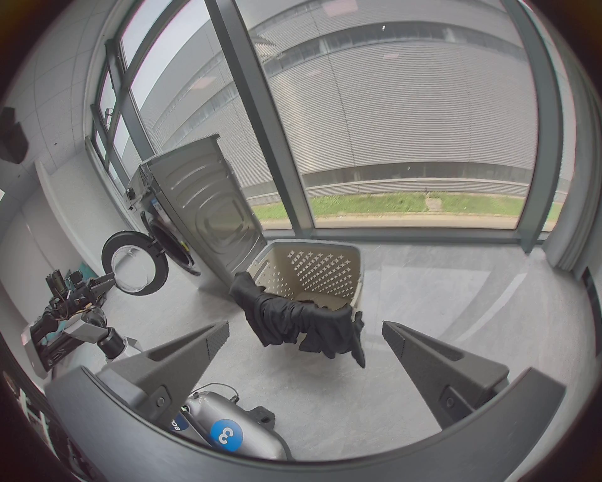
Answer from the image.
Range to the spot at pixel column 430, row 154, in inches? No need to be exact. ~23 in.
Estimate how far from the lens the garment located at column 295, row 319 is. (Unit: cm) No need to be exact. ~41 cm.
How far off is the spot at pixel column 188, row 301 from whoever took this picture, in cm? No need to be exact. ~104 cm.
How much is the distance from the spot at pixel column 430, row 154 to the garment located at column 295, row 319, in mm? ~884 mm.
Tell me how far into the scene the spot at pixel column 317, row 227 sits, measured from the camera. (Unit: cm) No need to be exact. ~116 cm.
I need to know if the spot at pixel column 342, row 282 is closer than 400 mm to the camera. No.
